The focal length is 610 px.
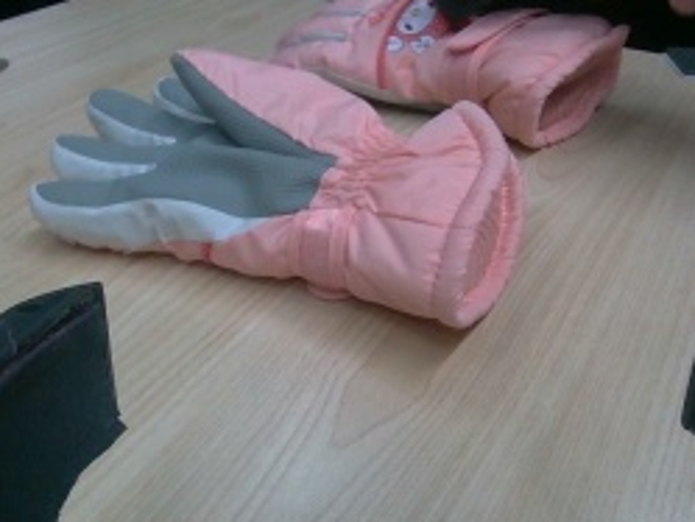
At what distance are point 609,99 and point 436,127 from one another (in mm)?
183

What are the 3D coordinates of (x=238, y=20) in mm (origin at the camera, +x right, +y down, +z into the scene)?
(-87, -191, 493)

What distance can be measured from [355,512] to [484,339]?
0.08 meters

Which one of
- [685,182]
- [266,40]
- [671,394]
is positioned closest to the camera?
[671,394]

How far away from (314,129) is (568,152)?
0.14 m

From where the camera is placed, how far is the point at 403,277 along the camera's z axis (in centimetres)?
19.0

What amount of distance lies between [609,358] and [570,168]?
0.12 m

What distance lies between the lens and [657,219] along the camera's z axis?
257 millimetres

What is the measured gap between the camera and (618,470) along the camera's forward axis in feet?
0.53

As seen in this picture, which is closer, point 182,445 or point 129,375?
point 182,445

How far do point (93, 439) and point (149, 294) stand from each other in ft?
0.49

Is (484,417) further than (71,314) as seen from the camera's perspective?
Yes

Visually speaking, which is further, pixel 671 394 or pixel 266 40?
pixel 266 40

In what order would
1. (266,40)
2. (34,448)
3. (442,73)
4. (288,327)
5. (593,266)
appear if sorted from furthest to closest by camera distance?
1. (266,40)
2. (442,73)
3. (593,266)
4. (288,327)
5. (34,448)

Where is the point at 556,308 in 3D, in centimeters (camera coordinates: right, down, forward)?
(7.4, 1.7, 21.5)

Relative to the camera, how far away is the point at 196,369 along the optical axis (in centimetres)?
19.6

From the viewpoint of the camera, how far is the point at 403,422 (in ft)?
0.58

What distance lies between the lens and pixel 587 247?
24.3cm

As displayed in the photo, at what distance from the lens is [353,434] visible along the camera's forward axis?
175mm

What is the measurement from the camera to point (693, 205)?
265 mm

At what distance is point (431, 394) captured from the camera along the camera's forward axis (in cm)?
18.6

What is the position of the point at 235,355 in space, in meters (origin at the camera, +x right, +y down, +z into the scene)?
(-0.037, 0.032, 0.201)
